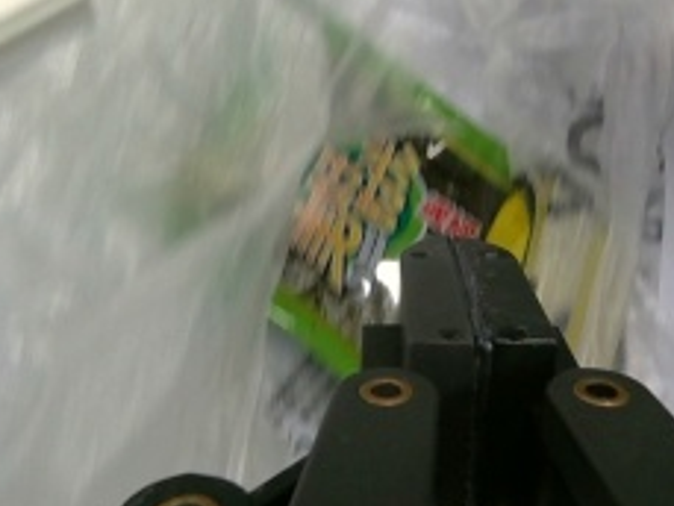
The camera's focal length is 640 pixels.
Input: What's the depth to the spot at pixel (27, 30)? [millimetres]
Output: Approximately 241 millimetres
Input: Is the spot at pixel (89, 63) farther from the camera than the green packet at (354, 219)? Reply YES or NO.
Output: YES
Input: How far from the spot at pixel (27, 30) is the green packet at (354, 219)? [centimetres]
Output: Approximately 14.0 centimetres
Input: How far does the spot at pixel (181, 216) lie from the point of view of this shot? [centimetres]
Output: Approximately 20.6 centimetres
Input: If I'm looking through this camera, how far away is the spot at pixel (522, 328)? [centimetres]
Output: Approximately 8.2 centimetres
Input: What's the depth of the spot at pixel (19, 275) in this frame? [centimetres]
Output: Approximately 20.1 centimetres
